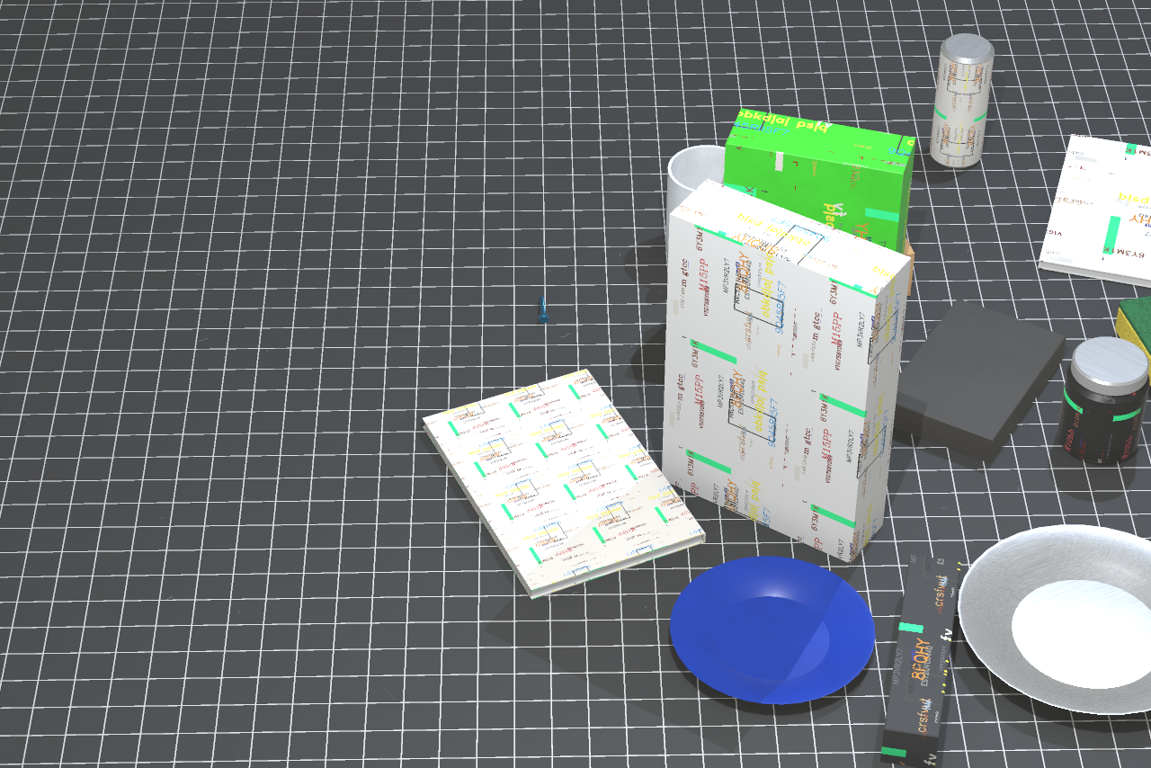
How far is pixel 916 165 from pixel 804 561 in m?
0.609

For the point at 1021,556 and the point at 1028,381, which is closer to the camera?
the point at 1021,556

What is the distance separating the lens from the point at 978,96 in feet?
8.596

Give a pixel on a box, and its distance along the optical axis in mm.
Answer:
[781, 367], 2159 mm

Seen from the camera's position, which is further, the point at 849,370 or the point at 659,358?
the point at 659,358

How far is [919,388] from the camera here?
7.794 feet

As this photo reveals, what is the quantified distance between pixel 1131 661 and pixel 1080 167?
679 millimetres

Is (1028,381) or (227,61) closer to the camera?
(1028,381)

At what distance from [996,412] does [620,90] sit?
0.640 metres

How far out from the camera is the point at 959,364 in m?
2.401

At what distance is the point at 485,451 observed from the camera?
2.337 metres

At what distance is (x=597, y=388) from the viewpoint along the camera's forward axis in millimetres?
2403

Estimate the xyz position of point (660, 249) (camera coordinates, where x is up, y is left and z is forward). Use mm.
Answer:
(132, -83, 2578)

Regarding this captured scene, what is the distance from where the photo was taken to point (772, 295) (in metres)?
2.118

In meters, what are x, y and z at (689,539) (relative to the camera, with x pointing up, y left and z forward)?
(-0.133, -0.098, 2.255)

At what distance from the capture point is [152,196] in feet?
8.672

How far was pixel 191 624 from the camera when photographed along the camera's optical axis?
2192 mm

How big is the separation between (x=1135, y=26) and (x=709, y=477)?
0.905 m
